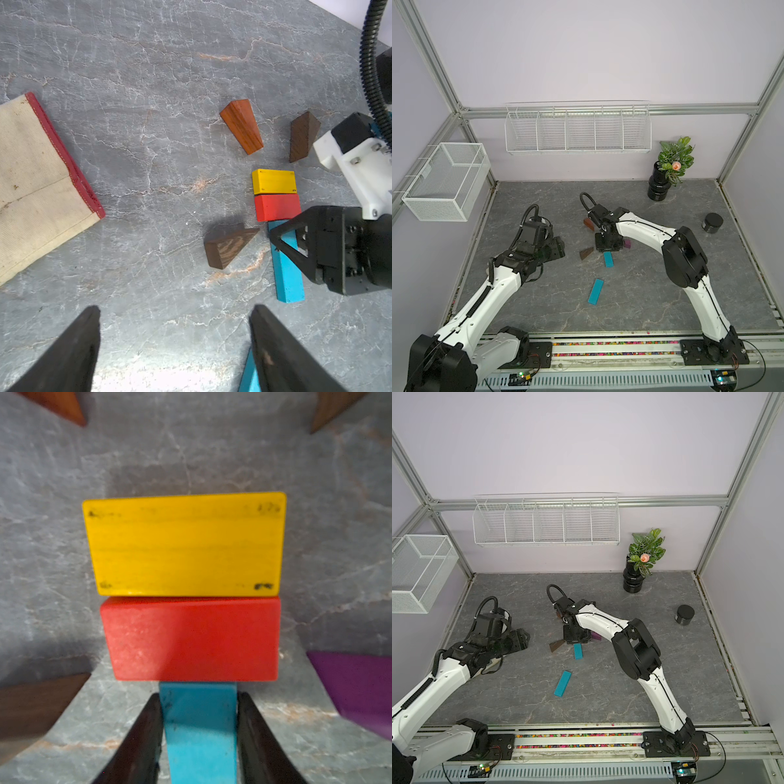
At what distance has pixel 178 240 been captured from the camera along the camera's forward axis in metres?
0.242

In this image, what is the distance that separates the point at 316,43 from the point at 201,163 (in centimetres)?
32.4

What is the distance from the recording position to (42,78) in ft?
0.680

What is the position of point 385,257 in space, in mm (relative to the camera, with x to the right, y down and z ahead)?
(138, 42, 181)

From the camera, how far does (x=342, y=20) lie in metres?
0.458

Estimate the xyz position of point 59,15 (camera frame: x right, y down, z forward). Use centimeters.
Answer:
(-15.1, -18.6, 22.4)

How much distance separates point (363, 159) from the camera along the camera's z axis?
0.205m

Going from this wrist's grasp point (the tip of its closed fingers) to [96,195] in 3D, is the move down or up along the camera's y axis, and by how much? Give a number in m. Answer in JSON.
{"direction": "up", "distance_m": 0.049}

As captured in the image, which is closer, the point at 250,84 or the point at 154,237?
the point at 154,237

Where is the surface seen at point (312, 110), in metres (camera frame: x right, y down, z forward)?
(0.183, -0.127, 0.374)

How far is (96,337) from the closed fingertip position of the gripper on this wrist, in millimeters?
32

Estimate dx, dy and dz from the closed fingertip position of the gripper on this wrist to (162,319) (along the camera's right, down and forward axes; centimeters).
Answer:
(-2.4, 6.7, 12.6)

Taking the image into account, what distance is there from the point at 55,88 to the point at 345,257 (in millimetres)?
305

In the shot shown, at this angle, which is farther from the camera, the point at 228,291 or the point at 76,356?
the point at 228,291

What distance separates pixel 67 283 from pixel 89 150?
0.402ft

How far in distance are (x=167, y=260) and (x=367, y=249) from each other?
0.564 ft

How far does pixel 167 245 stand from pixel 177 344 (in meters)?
0.093

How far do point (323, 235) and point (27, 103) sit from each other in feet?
0.948

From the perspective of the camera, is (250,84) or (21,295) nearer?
(21,295)

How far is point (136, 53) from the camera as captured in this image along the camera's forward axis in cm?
25.7

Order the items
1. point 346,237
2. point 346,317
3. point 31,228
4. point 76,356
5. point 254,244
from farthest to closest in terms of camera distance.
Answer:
1. point 346,317
2. point 254,244
3. point 346,237
4. point 31,228
5. point 76,356

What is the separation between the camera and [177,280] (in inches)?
9.23

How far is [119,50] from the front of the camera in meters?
0.248

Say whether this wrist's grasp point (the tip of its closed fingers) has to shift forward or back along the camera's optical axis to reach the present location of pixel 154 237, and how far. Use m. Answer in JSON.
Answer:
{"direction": "forward", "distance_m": 0.136}

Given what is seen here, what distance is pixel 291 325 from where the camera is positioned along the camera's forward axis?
0.939ft

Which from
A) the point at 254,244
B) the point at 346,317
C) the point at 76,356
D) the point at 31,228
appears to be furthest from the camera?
the point at 346,317

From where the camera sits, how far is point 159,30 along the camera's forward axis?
10.88 inches
